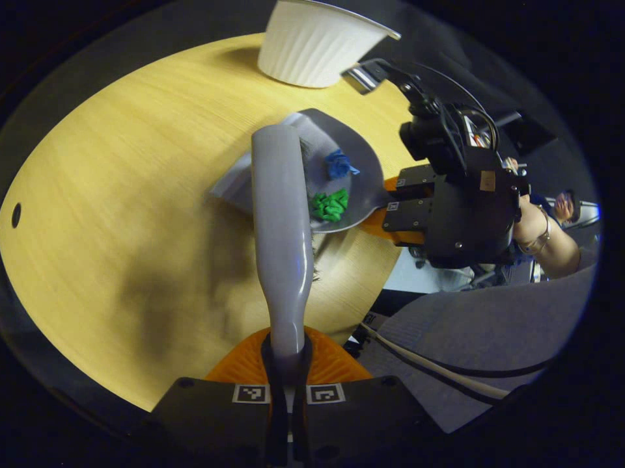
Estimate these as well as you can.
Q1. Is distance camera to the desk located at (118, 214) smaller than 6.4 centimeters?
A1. No.

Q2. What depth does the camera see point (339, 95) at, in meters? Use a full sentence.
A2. Relative to the camera, point (339, 95) sits at a depth of 0.280 meters.

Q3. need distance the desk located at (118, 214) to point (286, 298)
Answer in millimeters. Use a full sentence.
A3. Between the desk located at (118, 214) and point (286, 298), the distance is 206 millimeters.

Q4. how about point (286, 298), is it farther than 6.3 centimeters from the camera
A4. Yes.

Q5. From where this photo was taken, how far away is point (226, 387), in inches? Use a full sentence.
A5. The depth of point (226, 387) is 2.3 inches.

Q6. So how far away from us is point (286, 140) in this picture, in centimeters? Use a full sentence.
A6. The distance from the camera to point (286, 140) is 12.0 centimeters.

